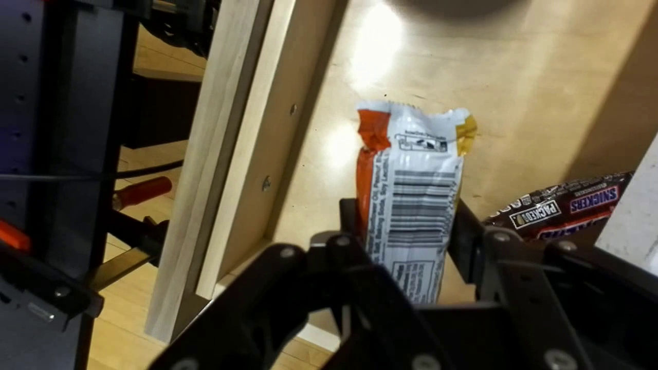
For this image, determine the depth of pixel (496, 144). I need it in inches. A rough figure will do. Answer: Approximately 11 in.
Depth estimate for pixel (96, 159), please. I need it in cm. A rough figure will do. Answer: About 26 cm from the camera.
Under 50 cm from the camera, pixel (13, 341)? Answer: Yes
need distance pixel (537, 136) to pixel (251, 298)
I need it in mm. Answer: Estimated: 260 mm.
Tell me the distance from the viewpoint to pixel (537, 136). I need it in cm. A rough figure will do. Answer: I'd say 28 cm.
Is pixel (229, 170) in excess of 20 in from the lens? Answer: No
